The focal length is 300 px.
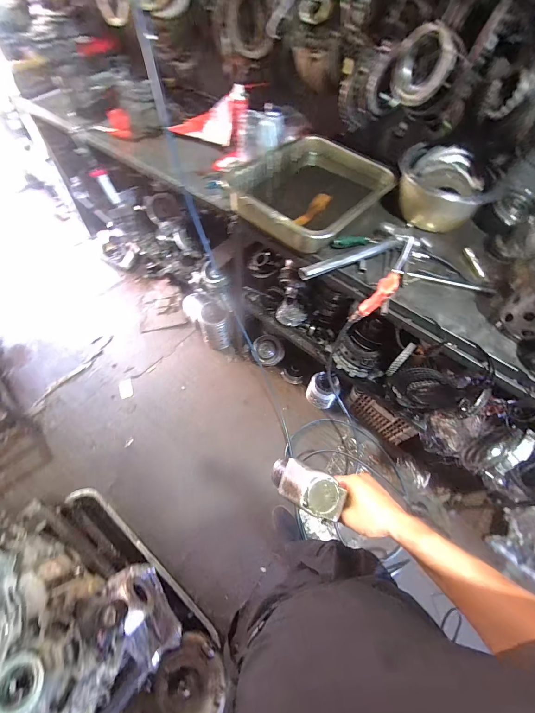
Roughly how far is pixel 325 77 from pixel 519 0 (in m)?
0.478

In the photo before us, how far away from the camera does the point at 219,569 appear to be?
1.222 m

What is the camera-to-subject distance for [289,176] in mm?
1098

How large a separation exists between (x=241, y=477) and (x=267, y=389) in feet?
1.445

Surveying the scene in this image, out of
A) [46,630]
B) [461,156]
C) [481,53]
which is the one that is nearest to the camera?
[46,630]

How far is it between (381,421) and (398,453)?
0.631 ft

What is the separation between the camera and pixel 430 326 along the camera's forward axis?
0.753 metres

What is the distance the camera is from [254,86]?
1.162m

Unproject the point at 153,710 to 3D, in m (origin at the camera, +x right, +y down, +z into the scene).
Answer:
(-0.354, 1.103, 0.921)

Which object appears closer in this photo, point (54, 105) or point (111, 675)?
point (111, 675)

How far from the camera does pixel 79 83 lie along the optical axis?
142.1 centimetres

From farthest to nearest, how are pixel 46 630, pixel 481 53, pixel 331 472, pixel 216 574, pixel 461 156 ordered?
pixel 331 472
pixel 216 574
pixel 461 156
pixel 481 53
pixel 46 630

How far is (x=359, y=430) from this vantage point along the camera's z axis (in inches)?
58.20

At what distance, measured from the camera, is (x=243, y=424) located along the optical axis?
147.1cm

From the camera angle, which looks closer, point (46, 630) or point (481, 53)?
point (46, 630)

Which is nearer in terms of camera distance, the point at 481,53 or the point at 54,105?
the point at 481,53

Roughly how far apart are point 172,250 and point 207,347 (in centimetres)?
55.1

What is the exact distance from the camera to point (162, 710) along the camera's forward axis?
0.923 metres

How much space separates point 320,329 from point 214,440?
738 millimetres

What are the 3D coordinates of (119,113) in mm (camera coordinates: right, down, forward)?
(-677, -1115, 1357)

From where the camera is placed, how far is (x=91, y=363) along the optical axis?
162.3 centimetres

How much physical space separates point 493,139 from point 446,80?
20.7 centimetres

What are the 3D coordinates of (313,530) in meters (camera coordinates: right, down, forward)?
(0.202, 0.762, 1.296)
